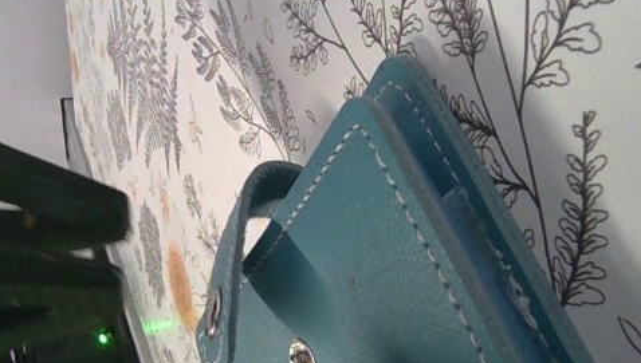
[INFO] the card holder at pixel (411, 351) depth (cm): 8.1
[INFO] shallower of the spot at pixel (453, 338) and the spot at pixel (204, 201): spot at pixel (453, 338)
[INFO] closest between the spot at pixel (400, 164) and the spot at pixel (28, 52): spot at pixel (400, 164)
